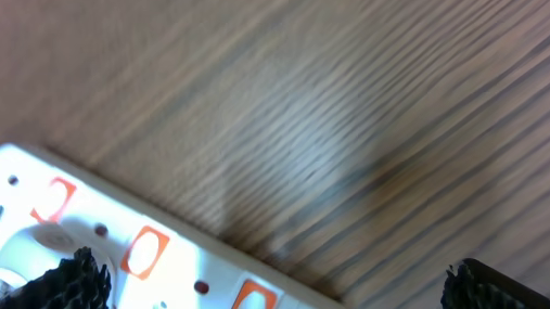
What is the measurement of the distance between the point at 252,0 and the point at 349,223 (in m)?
0.118

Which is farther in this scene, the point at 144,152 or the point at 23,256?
the point at 144,152

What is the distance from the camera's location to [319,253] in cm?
16.4

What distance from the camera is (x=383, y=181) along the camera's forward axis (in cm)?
15.8

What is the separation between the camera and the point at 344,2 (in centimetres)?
16.4

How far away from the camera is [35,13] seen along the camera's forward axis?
0.663ft

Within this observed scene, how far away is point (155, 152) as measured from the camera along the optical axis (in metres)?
0.184

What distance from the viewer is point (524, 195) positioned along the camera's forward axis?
14.6 centimetres

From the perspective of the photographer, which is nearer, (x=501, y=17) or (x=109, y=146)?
(x=501, y=17)

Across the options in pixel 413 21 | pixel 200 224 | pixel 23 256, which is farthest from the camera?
pixel 200 224

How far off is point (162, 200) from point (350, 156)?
0.320 feet

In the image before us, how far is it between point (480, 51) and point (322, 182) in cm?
9.1

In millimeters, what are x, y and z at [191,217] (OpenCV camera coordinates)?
(-42, 31, 178)

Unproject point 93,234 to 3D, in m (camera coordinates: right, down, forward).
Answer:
(-0.082, 0.036, 0.161)

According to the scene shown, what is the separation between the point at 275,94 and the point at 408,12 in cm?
7.2

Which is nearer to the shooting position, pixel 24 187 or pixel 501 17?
pixel 501 17

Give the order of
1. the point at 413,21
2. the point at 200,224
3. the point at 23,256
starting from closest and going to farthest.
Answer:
the point at 23,256, the point at 413,21, the point at 200,224

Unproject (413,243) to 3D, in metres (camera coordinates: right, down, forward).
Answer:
(0.062, 0.039, 0.155)

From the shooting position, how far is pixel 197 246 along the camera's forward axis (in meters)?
0.157

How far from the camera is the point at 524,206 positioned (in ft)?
0.479

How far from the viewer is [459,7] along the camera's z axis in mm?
153

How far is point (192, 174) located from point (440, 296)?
0.128 meters

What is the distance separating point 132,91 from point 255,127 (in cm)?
7.0
